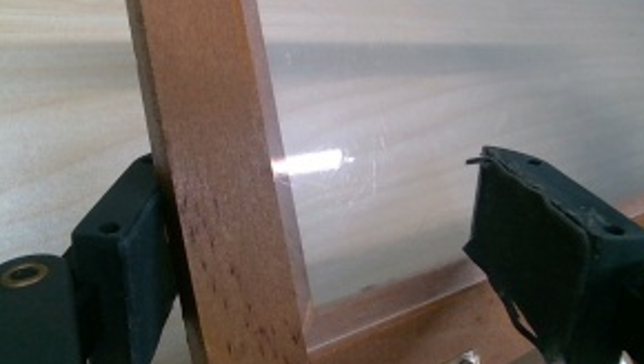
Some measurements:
Prompt: Is the gap between the camera and point (154, 187) smaller than 2 inches?
[a] No [b] Yes
Response: [a]

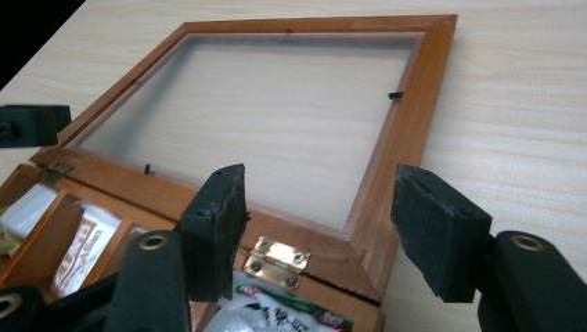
Prompt: Is the gap between the camera and point (39, 141) smaller than 20 inches?
[a] No [b] Yes
Response: [b]

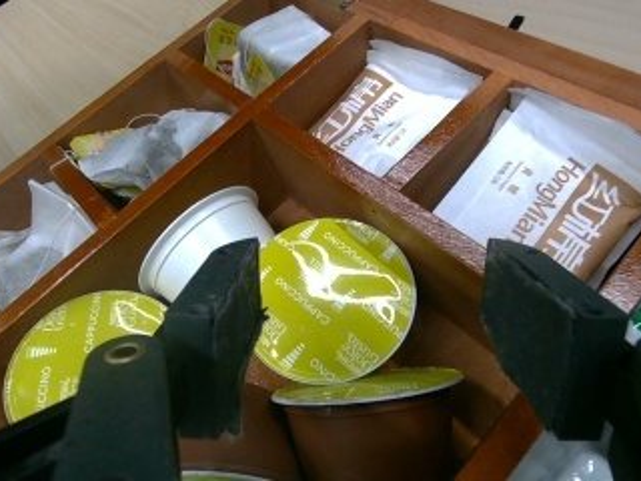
Prompt: Is the gap between the camera and point (519, 103) smaller than 3.2 inches?
[a] Yes [b] No
Response: [b]

